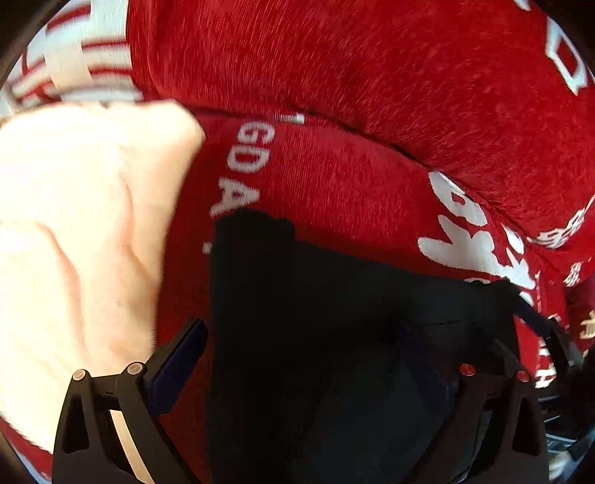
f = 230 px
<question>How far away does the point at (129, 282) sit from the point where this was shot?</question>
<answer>~127 millimeters.</answer>
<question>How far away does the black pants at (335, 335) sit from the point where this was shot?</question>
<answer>~119 millimeters.</answer>
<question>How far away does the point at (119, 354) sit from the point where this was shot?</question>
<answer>~109 millimeters.</answer>
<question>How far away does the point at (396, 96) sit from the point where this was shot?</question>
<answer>~150 millimeters.</answer>
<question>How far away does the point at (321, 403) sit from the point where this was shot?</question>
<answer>~103 millimeters.</answer>
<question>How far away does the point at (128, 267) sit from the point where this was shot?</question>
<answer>~129 millimeters.</answer>
